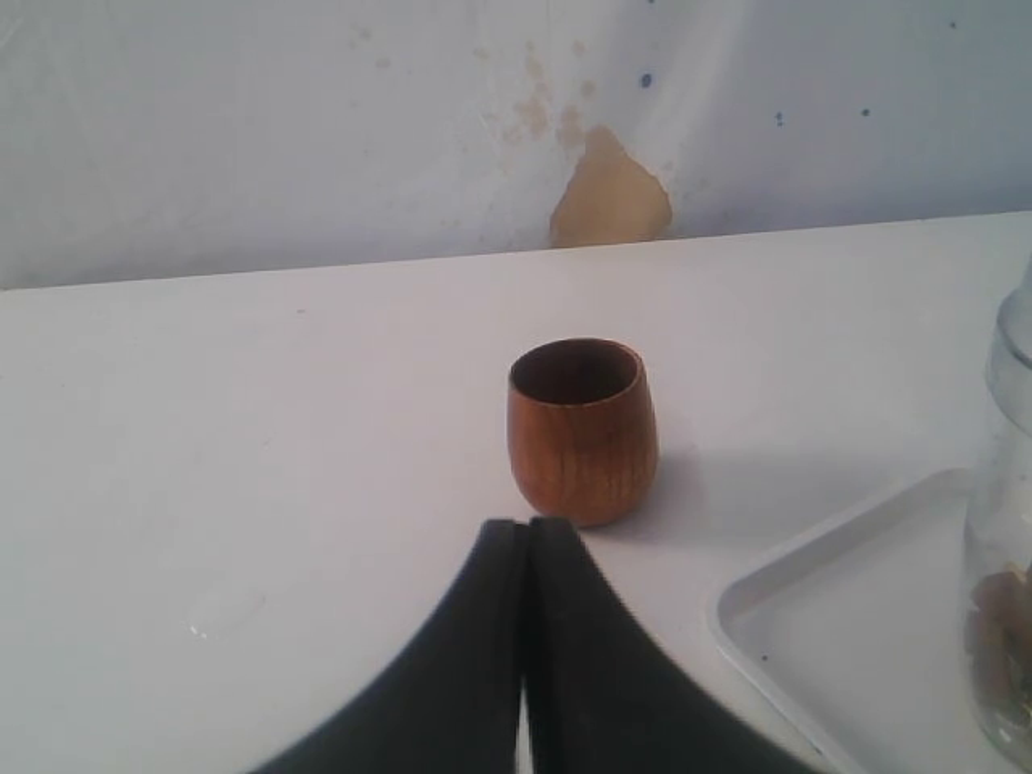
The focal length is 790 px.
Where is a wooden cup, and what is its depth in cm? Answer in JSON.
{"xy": [581, 428], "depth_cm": 35.9}
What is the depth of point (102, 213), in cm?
76.7
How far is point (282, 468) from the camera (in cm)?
47.8
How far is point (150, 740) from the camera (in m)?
0.323
